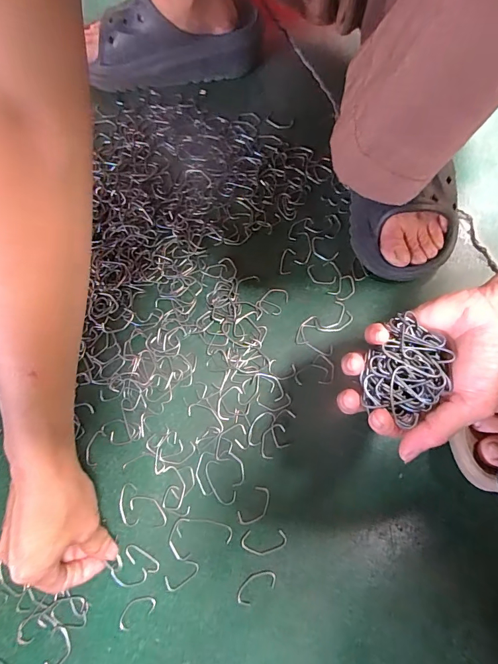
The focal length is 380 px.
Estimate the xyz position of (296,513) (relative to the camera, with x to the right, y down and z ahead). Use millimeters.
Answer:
(42, 161, 333)

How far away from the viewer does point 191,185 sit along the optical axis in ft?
1.44

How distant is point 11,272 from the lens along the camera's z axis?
0.702 feet

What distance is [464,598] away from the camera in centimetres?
30.9

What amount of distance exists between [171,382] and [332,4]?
0.39 meters

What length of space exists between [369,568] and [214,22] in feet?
1.95

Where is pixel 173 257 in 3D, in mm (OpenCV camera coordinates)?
(-84, -82, 415)

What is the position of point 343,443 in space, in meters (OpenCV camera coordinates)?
(0.088, 0.104, 0.350)

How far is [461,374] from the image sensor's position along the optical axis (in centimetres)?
23.3

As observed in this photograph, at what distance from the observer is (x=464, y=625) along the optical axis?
0.30 meters

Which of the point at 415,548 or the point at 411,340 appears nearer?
the point at 411,340

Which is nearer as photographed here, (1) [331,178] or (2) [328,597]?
(2) [328,597]

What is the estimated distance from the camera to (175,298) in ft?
1.31

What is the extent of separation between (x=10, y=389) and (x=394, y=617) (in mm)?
342

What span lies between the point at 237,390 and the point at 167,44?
0.42m

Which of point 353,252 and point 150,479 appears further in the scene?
point 353,252

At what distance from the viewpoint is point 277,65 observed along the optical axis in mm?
497

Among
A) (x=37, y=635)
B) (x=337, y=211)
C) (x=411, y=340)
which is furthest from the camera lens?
(x=337, y=211)

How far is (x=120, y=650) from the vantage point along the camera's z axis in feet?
1.01

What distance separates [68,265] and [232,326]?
184mm

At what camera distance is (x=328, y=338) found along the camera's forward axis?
0.38 m

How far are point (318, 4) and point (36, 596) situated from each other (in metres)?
0.59

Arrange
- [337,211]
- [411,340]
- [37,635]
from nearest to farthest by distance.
[411,340]
[37,635]
[337,211]
